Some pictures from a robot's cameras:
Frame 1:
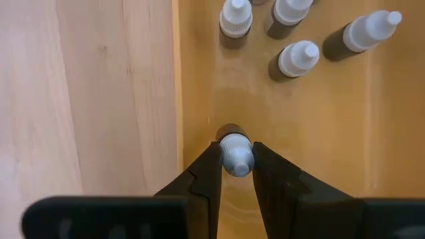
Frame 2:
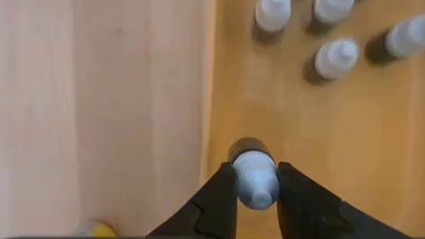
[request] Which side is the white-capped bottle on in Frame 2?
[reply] Right.
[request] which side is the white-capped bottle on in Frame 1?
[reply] Right.
